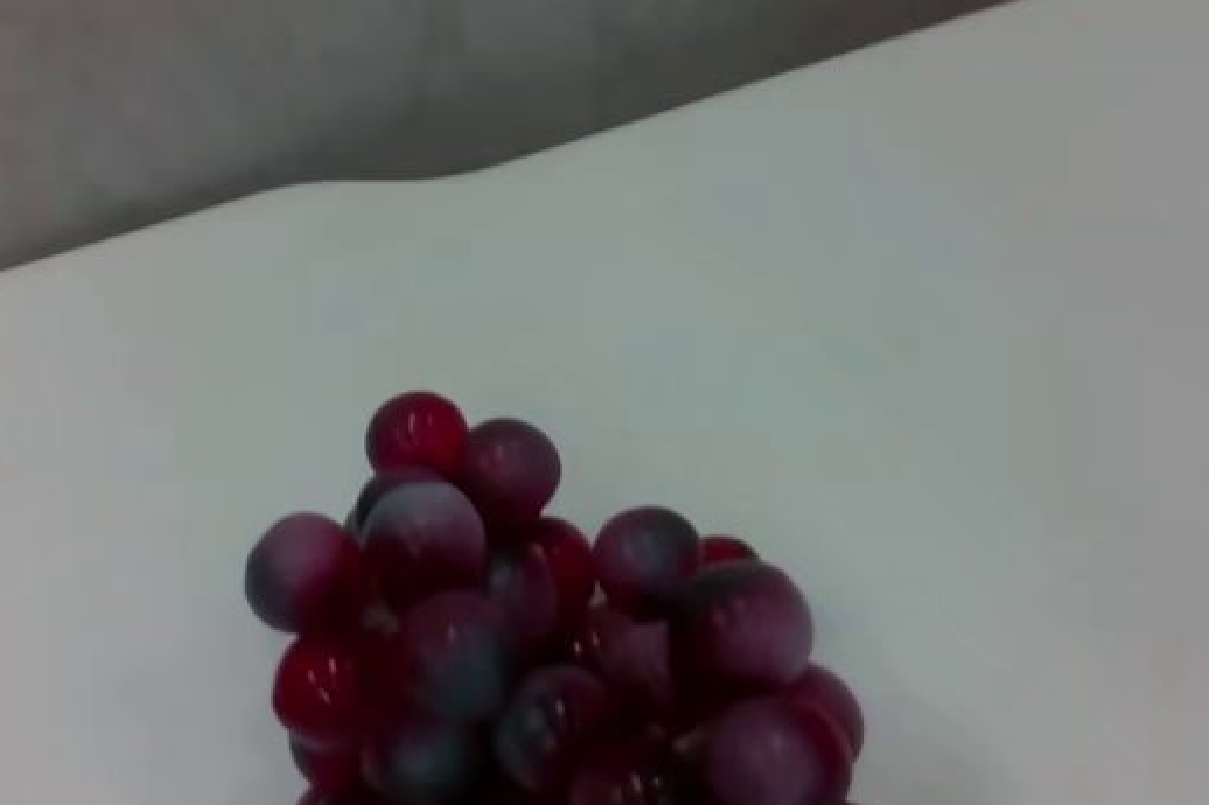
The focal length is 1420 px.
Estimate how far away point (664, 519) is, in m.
0.22
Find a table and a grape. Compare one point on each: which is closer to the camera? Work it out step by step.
Table: at (75, 589), depth ≈ 28.9 cm
Grape: at (565, 738), depth ≈ 18.8 cm
Compare the depths: 18.8 < 28.9
Answer: grape
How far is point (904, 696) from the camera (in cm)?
24.1
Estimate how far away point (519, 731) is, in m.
0.19
